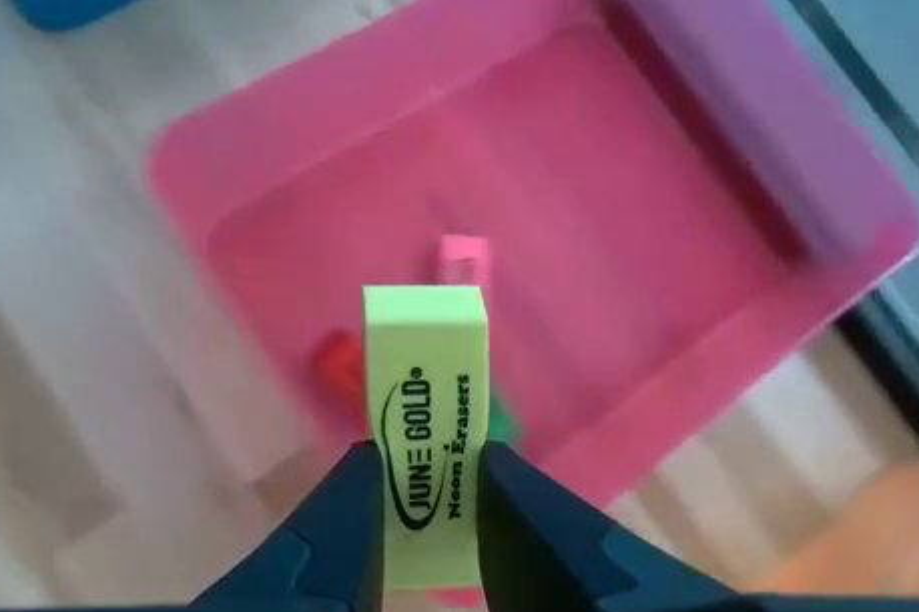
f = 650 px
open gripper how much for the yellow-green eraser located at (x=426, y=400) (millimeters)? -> about 18mm
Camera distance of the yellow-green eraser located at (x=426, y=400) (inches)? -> about 3.9in
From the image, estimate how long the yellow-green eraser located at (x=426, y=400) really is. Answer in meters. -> about 0.048m
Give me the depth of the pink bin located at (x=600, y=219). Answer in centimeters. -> about 31.0cm
